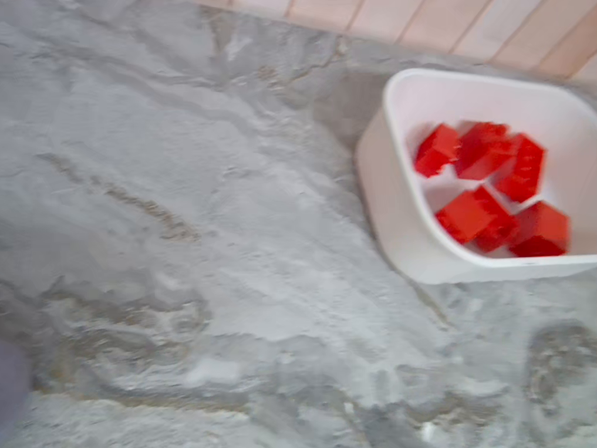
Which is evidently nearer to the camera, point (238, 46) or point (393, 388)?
point (393, 388)

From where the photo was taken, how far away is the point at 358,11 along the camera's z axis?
1.616 feet

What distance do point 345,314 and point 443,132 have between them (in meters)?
0.186

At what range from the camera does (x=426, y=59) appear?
503 millimetres

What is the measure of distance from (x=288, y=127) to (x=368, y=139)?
7.0cm

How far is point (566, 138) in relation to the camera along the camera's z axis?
1.470ft

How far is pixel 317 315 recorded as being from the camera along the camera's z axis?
0.291 meters

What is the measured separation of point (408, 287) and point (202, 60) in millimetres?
256

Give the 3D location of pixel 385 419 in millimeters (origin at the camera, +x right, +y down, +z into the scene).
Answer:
(59, 128, 276)

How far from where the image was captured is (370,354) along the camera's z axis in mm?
295

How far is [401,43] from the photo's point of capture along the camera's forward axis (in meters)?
0.542

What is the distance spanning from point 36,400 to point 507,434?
1.081 ft

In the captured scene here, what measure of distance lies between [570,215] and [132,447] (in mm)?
446

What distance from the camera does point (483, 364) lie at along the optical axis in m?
0.334

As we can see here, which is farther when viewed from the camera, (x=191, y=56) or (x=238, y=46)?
(x=238, y=46)

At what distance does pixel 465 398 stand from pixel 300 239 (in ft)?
0.547

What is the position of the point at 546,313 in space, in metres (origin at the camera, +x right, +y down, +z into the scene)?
(0.214, 0.078, 0.389)

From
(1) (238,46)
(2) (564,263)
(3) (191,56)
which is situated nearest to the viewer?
(2) (564,263)

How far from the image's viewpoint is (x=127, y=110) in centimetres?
30.5

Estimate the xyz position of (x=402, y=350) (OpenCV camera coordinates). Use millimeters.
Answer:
(76, 91, 308)

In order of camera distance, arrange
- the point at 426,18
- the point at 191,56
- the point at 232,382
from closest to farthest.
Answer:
the point at 232,382
the point at 191,56
the point at 426,18

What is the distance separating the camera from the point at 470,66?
53.3cm
